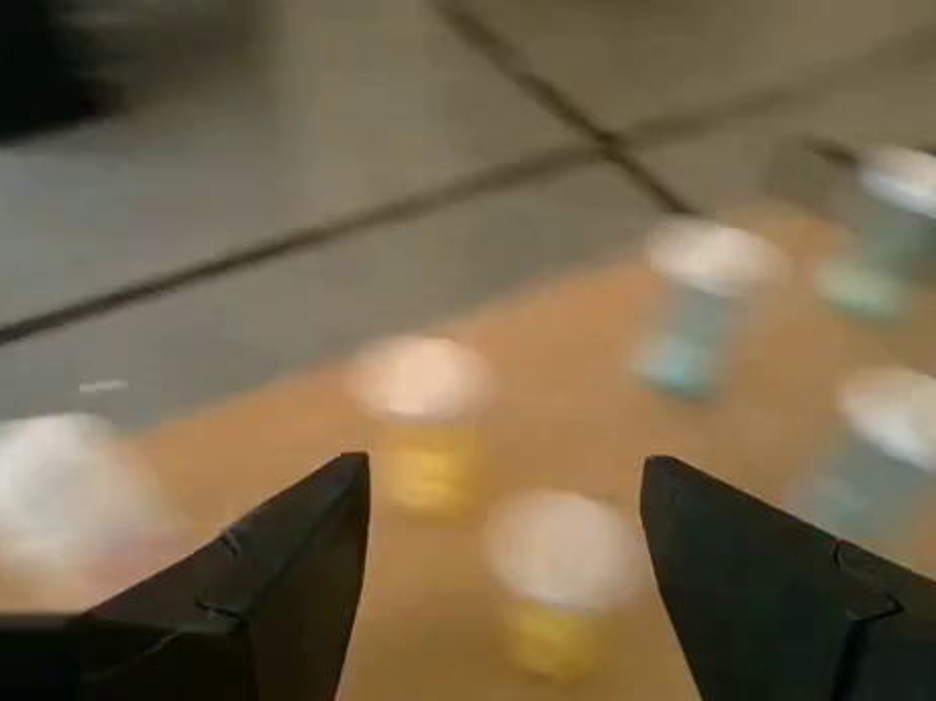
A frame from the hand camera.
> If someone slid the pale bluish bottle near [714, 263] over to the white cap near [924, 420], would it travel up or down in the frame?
down
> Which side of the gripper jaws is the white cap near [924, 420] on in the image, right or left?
right
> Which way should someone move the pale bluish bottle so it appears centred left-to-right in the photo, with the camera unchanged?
left
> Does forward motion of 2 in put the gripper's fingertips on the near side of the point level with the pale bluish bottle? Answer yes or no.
yes
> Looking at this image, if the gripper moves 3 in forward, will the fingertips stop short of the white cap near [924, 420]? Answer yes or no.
no
